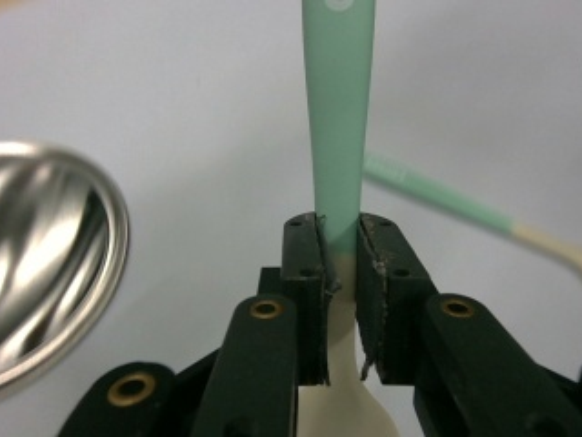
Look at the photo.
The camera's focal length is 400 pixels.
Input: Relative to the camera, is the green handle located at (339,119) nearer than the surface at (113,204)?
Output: yes
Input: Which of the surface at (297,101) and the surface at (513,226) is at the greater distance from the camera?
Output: the surface at (297,101)
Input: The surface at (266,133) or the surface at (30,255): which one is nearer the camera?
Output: the surface at (30,255)
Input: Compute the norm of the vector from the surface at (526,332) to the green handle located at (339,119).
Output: 0.174 m
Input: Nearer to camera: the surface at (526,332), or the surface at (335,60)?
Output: the surface at (335,60)
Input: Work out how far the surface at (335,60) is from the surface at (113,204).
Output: 0.182 m
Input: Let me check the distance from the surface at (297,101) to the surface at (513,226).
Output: 0.161 m
